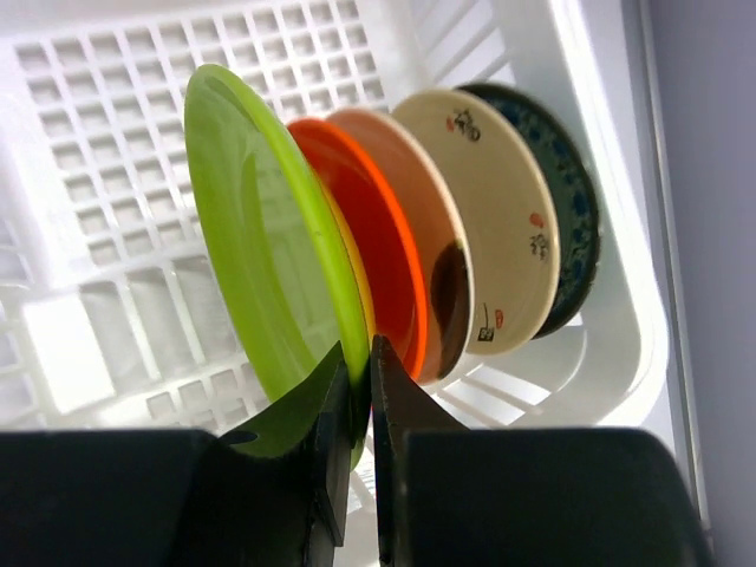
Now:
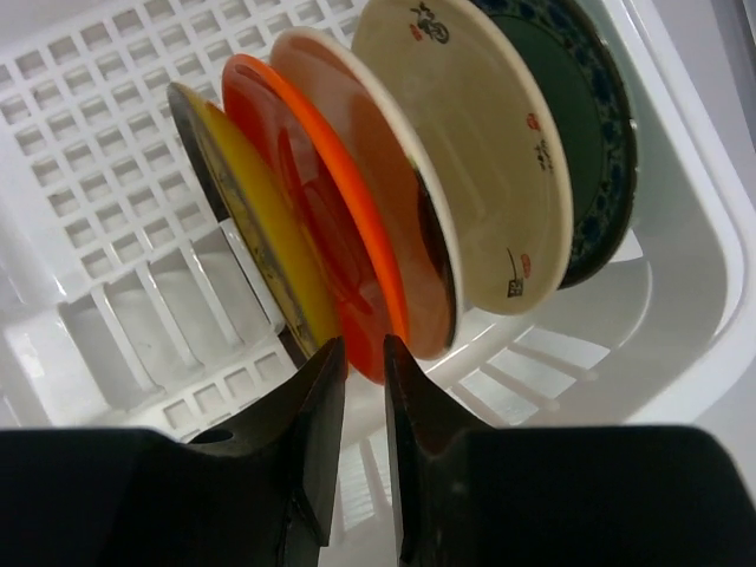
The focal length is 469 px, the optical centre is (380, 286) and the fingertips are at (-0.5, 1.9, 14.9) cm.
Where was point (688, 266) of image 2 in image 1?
[615, 338]
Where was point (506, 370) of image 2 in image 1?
[461, 397]
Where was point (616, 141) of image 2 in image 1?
[582, 243]
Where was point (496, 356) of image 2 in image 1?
[451, 385]
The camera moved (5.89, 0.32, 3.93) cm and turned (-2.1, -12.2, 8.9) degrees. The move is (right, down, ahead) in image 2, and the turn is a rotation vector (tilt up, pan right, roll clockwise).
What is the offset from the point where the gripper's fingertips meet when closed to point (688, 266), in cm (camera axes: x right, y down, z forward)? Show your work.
In image 1: (615, 338)
Lens distortion: small
With the camera's turn undone = (615, 338) rotated by (2.1, 12.2, -8.9) degrees = (761, 276)
Disparity in x = 761 − 688 = 73 px
Pixels from centre = 761 − 380 = 381 px
Depth = (focal length × move right − pixels from centre × move ahead) ÷ disparity = (469 × 5.89 − 381 × 3.93) ÷ 73 = (2762.41 − 1497.33) ÷ 73 = 1265.08 ÷ 73 = 17.3 cm
Right of the camera ≈ 11.5 cm
Down from the camera ≈ -0.8 cm
Offset = (right, down, depth) − fingertips = (11.5, -0.8, 17.3) − (-0.5, 1.9, 14.9) = (12.0, -2.7, 2.4) cm
Between the fingers? no
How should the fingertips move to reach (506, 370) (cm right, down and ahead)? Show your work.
In image 1: (461, 397)
Lens distortion: small
With the camera's turn undone = (461, 397) rotated by (2.1, 12.2, -8.9) degrees = (584, 363)
Disparity in x = 584 − 506 = 78 px
Pixels from centre = 584 − 380 = 204 px
Depth = (focal length × move right − pixels from centre × move ahead) ÷ disparity = (469 × 5.89 − 204 × 3.93) ÷ 78 = (2762.41 − 801.72) ÷ 78 = 1960.69 ÷ 78 = 25.1 cm
Right of the camera = (x − centre x) × depth ÷ focal length = (506 − 380) × 25.1 ÷ 469 = 6.7 cm
Down from the camera = (y − centre y) × depth ÷ focal length = (370 − 286) × 25.1 ÷ 469 = 4.5 cm
Offset = (right, down, depth) − fingertips = (6.7, 4.5, 25.1) − (-0.5, 1.9, 14.9) = (7.2, 2.6, 10.2) cm
Between the fingers? no
